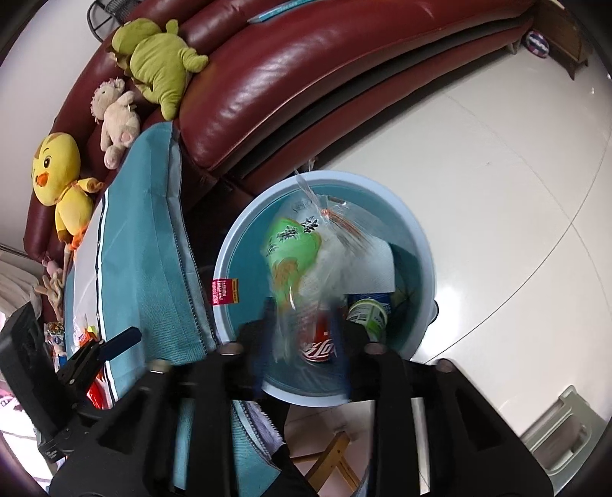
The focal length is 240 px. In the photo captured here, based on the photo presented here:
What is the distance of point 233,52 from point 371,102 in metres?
0.41

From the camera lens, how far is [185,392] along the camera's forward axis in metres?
0.07

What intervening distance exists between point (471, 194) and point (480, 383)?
518 millimetres

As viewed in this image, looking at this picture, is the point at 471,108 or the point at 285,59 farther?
the point at 471,108

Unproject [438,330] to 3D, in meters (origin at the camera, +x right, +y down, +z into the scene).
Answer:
(0.343, 0.210, 0.493)

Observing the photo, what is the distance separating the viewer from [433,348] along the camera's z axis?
0.49m

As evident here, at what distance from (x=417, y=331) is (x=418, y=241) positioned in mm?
73

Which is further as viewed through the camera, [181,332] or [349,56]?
[349,56]

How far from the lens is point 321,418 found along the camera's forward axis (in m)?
0.55

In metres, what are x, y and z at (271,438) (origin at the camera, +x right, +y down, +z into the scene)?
(-0.032, 0.199, 0.182)

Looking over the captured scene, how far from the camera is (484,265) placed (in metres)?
0.47

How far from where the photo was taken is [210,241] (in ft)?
2.46

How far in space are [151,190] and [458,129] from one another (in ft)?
2.79

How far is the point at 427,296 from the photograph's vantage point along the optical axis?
6.42 inches

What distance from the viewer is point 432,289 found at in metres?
0.16

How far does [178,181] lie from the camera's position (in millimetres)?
358

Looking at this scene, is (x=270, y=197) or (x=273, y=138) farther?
(x=273, y=138)

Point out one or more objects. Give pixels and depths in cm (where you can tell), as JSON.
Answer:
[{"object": "bin", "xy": [417, 245], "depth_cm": 17.7}, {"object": "floor", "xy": [497, 161]}]
